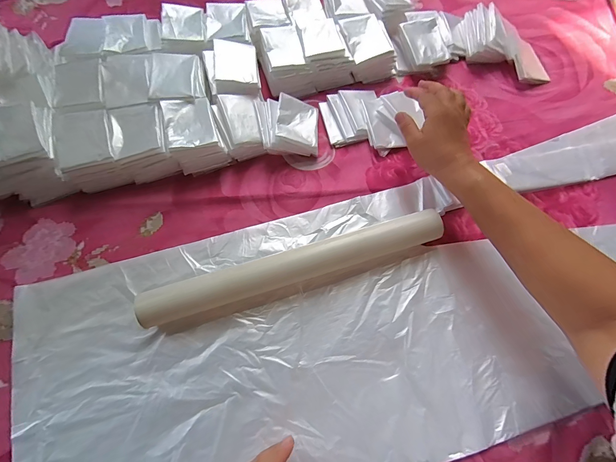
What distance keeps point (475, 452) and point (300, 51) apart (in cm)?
55.2

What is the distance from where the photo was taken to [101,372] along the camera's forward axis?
0.328 m

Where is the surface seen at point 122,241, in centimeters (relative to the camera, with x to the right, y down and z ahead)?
(-24.2, 1.3, 39.0)

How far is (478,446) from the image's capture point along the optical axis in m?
0.299

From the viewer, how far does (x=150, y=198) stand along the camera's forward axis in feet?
1.350

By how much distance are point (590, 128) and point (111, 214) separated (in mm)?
713

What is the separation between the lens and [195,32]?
1.501 feet

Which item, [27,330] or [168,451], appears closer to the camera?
[168,451]

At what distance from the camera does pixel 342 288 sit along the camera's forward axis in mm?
364

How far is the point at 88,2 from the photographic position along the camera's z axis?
0.556m

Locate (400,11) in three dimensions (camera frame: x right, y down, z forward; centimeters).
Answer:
(15.3, -36.3, 49.5)

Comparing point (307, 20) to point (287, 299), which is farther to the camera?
point (307, 20)

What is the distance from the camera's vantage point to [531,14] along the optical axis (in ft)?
1.777

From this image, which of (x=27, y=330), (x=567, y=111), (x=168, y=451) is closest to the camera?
(x=168, y=451)

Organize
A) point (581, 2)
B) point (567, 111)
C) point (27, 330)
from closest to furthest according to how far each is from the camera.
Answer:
point (27, 330), point (567, 111), point (581, 2)

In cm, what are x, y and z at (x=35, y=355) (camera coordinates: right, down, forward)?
(-29.8, 13.7, 32.8)

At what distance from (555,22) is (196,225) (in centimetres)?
71.2

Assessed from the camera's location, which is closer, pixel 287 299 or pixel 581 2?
pixel 287 299

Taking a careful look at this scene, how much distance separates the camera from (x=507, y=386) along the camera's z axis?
32.3 centimetres

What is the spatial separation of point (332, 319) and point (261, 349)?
0.286 feet

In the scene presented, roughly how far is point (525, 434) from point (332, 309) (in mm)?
233

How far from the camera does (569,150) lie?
42.4 cm

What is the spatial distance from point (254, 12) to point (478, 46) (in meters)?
0.370
